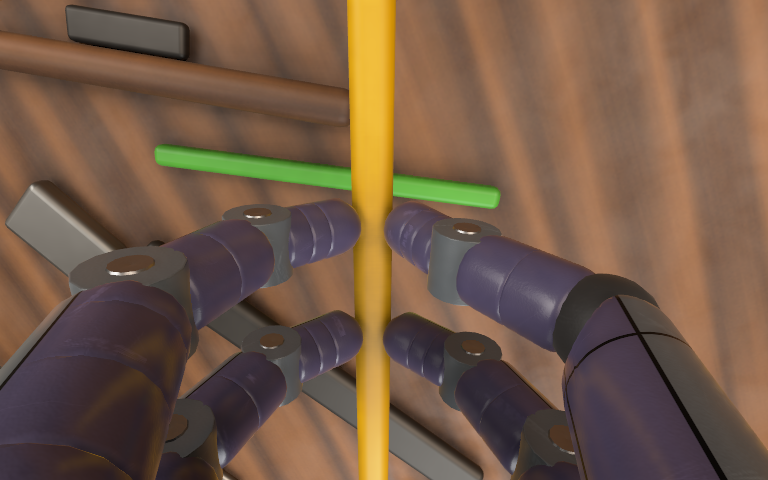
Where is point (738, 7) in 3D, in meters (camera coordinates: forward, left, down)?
(0.240, -0.203, -0.133)

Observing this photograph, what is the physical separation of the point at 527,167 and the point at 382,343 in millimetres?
178

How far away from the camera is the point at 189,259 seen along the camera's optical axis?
0.092m

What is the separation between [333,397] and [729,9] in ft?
1.213

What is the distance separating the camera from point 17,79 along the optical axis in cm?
29.3

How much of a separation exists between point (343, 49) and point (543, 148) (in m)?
0.145

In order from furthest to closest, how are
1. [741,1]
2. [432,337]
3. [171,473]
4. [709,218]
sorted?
1. [709,218]
2. [741,1]
3. [432,337]
4. [171,473]

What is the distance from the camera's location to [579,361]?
0.072 metres

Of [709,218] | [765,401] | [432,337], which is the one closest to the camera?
[432,337]

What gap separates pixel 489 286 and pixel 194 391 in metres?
0.085

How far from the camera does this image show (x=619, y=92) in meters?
0.260

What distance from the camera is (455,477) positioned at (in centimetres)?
36.0

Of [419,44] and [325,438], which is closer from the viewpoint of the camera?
[419,44]

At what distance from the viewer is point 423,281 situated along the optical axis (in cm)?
31.6

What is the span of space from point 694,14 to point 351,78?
0.238 metres

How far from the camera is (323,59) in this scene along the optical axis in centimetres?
27.0

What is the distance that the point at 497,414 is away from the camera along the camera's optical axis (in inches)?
4.60

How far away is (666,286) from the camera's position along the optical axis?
30.0 cm

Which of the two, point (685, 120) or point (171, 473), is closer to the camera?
point (171, 473)

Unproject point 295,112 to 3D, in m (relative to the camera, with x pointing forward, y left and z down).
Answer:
(0.260, 0.055, -0.079)

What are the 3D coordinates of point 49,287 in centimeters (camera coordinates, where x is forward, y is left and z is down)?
(35.0, 28.0, 4.0)

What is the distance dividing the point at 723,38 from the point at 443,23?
164 mm

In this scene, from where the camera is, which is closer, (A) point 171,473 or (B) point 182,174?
(A) point 171,473
